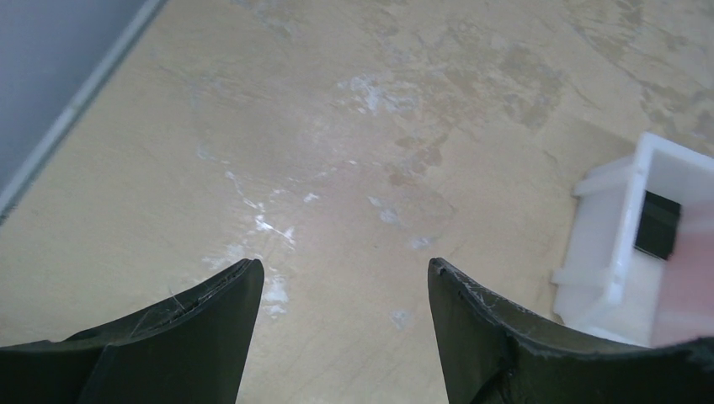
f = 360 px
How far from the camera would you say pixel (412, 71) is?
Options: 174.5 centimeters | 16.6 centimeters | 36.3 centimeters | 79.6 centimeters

36.3 centimeters

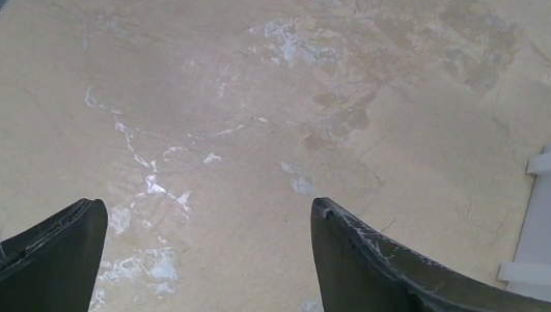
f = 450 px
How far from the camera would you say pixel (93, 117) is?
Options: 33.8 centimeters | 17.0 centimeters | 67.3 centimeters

33.8 centimeters

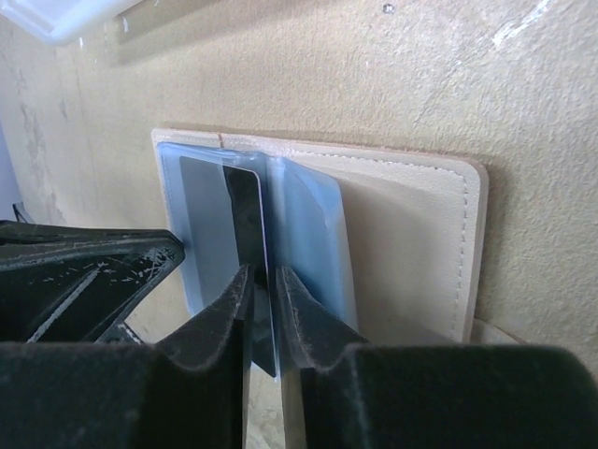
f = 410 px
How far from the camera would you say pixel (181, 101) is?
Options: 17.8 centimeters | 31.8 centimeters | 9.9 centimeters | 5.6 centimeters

17.8 centimeters

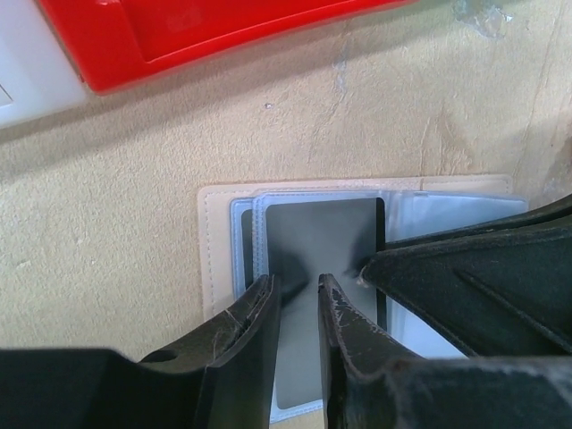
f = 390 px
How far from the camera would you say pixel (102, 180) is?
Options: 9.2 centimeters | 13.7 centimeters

13.7 centimeters

